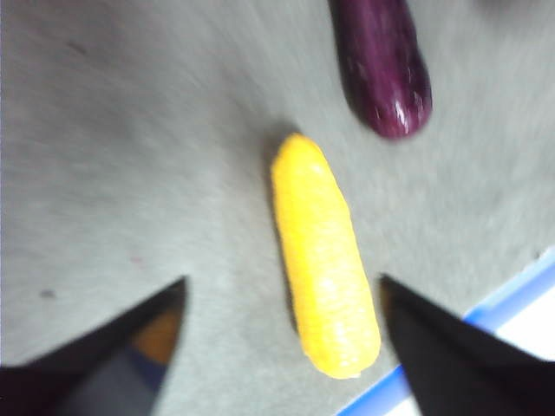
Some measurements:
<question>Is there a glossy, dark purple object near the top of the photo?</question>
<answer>Yes, a glossy, dark purple object is near the top.</answer>
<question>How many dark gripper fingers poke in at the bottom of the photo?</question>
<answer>Two fingers</answer>
<question>From where the camera sits, does the spot at column 521, row 209 lie nearer than the cob @ column 323, row 251? Yes or no?</question>
<answer>no</answer>
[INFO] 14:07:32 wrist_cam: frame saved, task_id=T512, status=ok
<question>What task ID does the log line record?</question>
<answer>The log line records the task ID T512.</answer>
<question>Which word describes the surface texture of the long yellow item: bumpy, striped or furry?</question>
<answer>Bumpy</answer>
